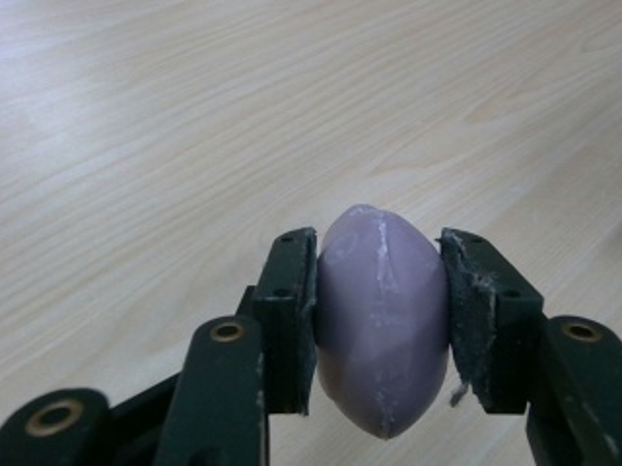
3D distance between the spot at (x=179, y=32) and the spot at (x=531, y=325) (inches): 13.4
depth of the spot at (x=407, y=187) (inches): 10.2
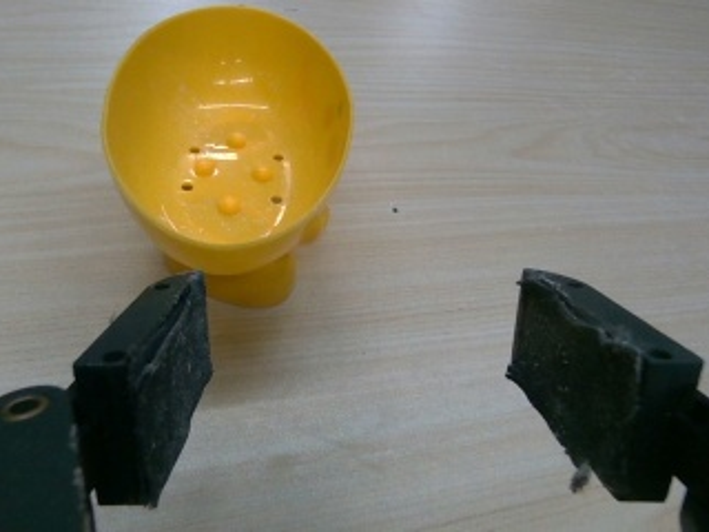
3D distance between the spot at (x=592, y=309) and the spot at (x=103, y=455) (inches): 3.2
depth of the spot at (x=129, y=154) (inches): 5.8
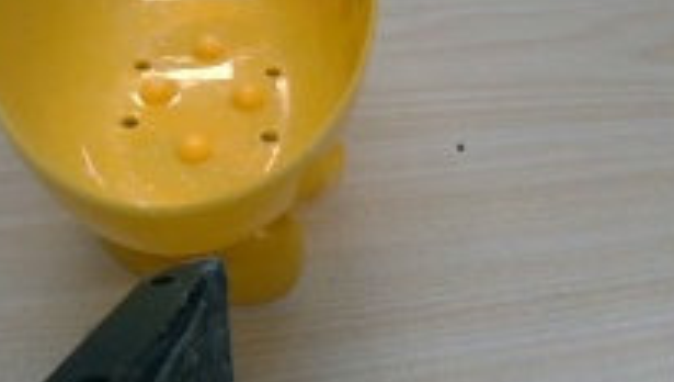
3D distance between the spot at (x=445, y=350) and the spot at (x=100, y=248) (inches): 3.3
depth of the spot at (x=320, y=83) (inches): 6.5
